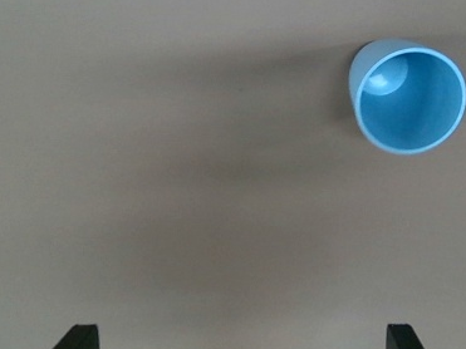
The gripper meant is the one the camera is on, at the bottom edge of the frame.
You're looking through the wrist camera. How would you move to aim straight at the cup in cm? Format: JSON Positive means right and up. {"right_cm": 12.5, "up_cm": 8.6}
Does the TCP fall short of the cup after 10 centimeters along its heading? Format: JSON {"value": true}
